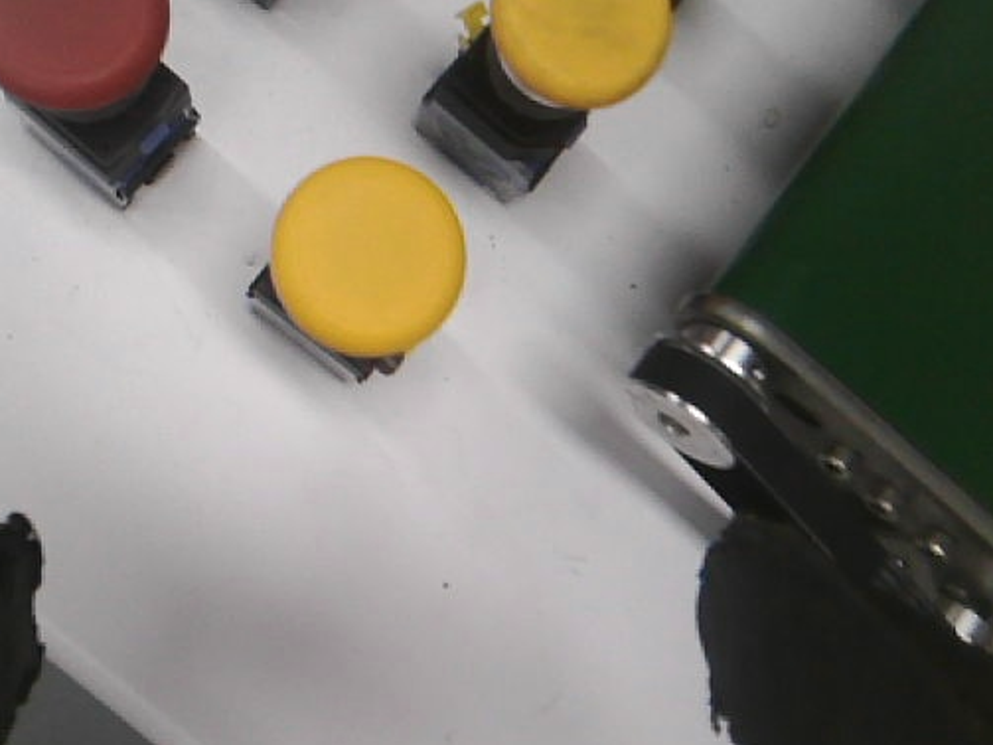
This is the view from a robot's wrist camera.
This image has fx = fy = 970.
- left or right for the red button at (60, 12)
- Left, I think.
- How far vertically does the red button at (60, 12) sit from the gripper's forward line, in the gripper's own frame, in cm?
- The red button at (60, 12) is 7.0 centimeters up.
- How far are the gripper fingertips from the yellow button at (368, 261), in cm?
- 9.1 centimeters.
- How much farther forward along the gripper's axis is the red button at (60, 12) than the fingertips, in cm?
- 9.6 centimeters more.
